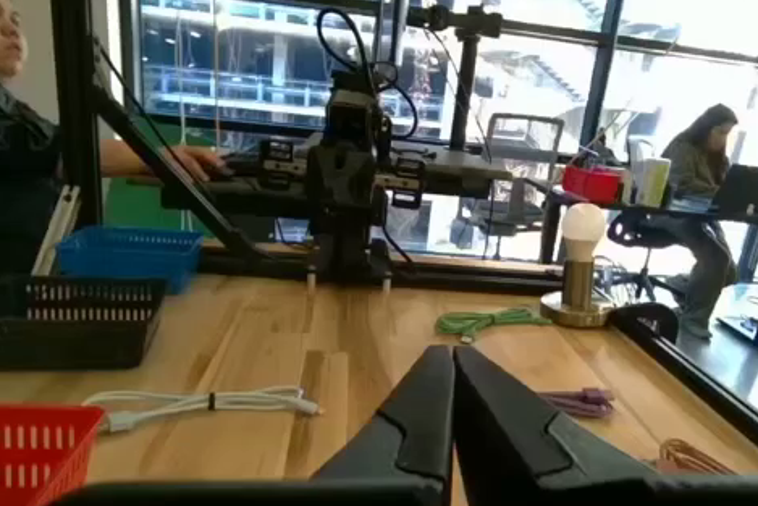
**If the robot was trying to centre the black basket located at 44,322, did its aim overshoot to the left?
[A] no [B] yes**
[A]

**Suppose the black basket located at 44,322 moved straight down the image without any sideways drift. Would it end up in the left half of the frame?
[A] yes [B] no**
[A]

